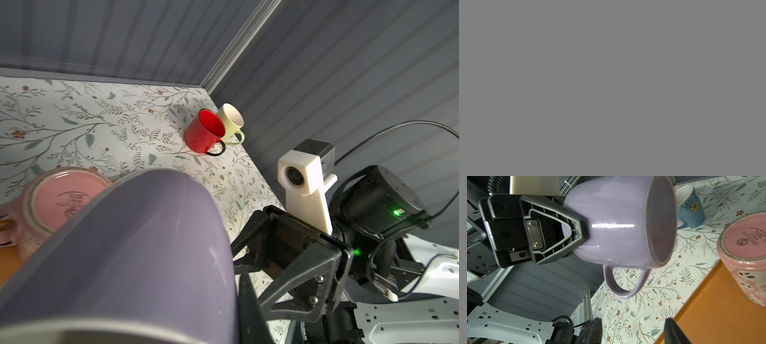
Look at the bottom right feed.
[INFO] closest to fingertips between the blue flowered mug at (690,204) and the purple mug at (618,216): the purple mug
